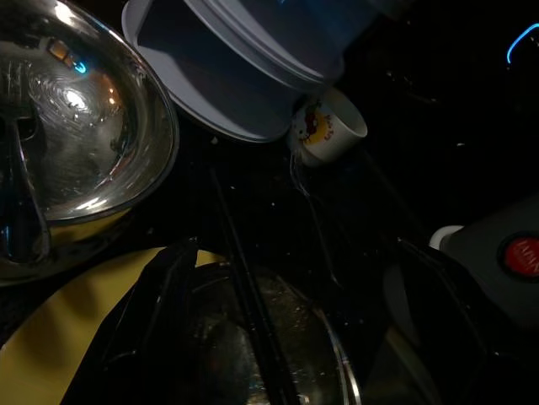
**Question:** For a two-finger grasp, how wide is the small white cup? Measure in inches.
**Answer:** 3.3

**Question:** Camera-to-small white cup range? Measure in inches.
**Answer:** 15.0

